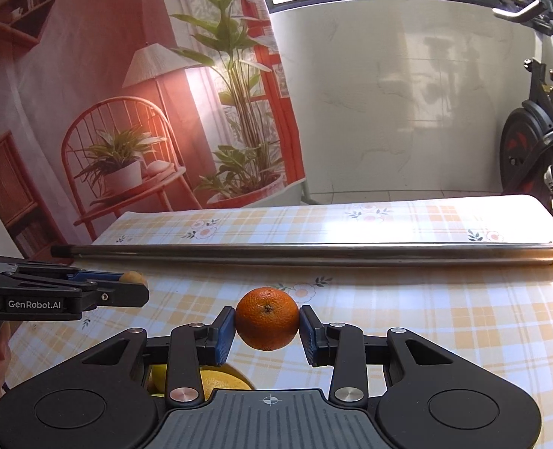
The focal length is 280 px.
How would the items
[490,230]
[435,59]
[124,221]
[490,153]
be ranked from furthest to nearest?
[490,153], [435,59], [124,221], [490,230]

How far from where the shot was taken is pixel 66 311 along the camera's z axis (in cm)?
12.0

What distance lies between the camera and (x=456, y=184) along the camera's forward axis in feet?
4.049

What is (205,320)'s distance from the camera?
297 mm

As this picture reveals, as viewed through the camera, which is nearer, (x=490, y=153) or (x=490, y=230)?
(x=490, y=230)

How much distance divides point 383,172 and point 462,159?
0.433 meters

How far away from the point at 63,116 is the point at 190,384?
1.000m

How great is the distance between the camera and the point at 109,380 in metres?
0.051

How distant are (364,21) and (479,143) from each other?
78.6cm

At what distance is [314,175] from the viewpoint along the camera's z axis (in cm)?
142.5

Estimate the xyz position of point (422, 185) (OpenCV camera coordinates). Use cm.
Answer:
(75.8, -21.2, 130.5)

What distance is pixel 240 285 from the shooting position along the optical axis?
335 millimetres

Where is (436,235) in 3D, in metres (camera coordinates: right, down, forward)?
(0.211, 0.011, 0.327)

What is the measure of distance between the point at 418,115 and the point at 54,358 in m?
1.476

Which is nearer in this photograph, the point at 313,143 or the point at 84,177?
the point at 84,177

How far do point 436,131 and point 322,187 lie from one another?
2.198 ft

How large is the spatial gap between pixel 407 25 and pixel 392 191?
0.850 metres

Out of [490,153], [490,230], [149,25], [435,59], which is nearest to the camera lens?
[490,230]

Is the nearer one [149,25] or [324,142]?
[149,25]

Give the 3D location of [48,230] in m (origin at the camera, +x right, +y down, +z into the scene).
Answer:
(-0.816, 0.003, 0.763)

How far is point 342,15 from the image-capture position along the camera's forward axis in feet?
3.123

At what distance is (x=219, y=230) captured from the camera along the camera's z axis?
18.07 inches

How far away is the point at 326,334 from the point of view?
0.101 m
